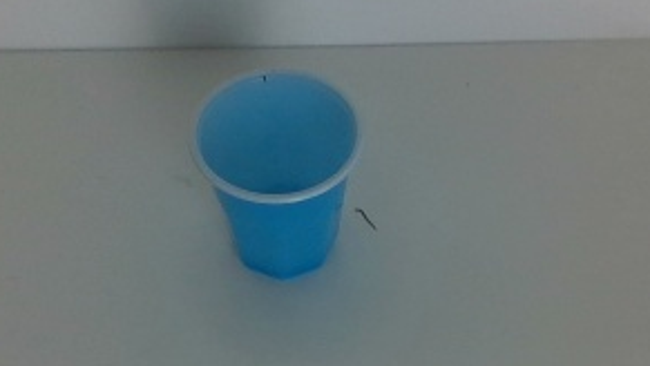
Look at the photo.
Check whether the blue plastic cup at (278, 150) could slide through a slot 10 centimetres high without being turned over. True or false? true
